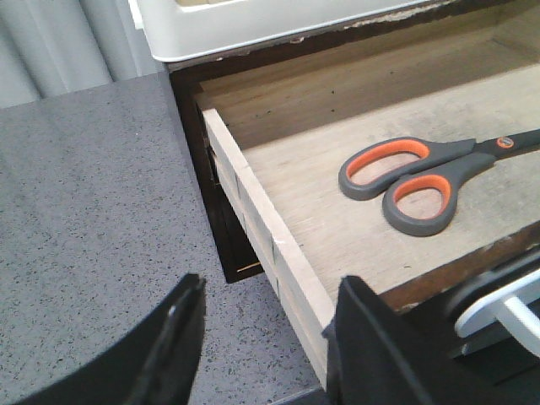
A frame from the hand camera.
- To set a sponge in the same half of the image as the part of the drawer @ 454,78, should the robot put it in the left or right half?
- Right
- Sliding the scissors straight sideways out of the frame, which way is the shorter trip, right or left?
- Right
